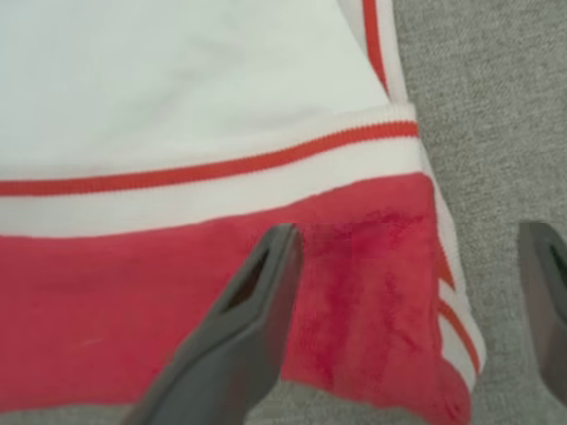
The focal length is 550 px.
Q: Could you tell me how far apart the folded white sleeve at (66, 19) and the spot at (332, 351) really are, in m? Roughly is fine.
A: 0.11 m
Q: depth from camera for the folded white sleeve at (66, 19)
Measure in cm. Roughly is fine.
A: 15 cm
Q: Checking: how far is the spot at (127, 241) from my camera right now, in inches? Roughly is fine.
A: 5 in
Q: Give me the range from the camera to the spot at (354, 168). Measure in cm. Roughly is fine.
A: 12 cm
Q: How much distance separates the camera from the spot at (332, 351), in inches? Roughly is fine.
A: 5 in
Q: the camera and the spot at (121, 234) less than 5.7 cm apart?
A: no
